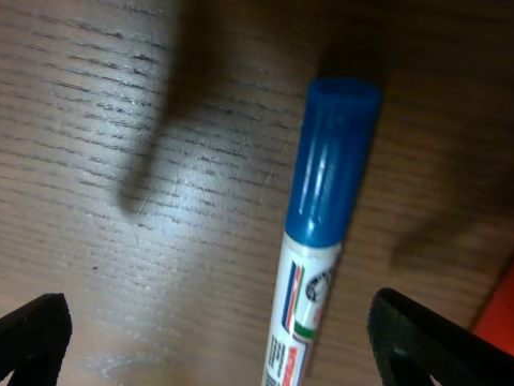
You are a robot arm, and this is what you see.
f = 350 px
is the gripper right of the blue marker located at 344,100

No.

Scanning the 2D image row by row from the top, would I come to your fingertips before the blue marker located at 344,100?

No.

